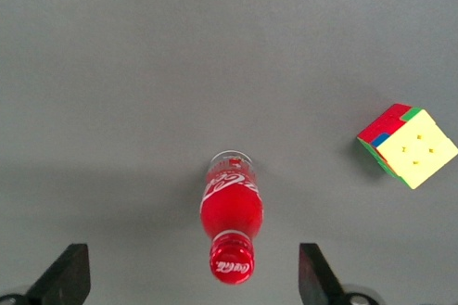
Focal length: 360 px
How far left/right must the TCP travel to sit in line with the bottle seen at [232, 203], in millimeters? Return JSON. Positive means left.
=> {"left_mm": -24}
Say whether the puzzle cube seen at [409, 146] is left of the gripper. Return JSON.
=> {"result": false}
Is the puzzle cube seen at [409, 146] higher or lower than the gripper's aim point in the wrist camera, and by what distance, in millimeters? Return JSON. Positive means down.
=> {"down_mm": -12}
